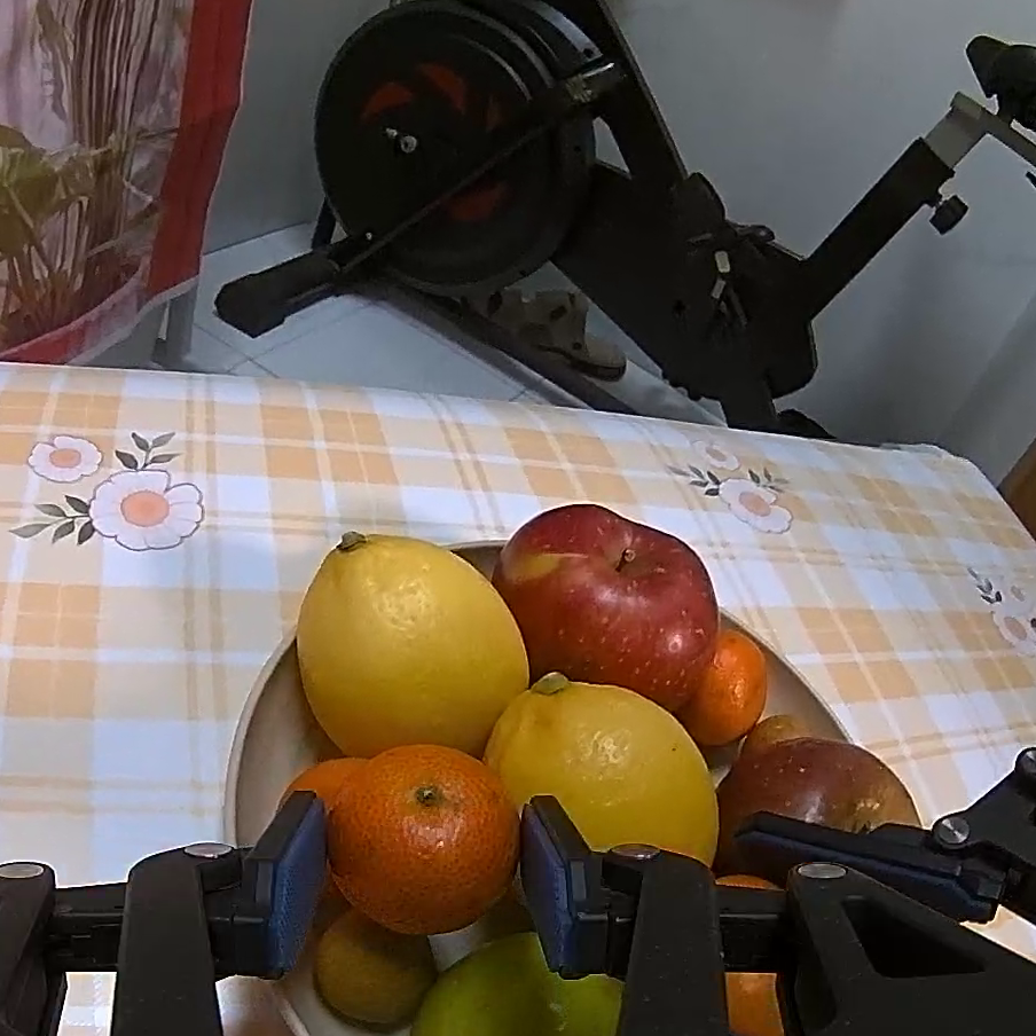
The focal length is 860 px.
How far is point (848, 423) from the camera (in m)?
1.28
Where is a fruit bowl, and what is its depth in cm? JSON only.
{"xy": [252, 752], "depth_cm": 20.0}
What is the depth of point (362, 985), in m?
0.17
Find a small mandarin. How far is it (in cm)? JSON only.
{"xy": [423, 839], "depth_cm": 14.4}
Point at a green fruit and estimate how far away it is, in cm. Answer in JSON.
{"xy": [503, 994], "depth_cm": 15.3}
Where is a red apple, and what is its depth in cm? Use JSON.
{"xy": [609, 596], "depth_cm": 21.8}
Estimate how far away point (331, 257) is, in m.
1.32
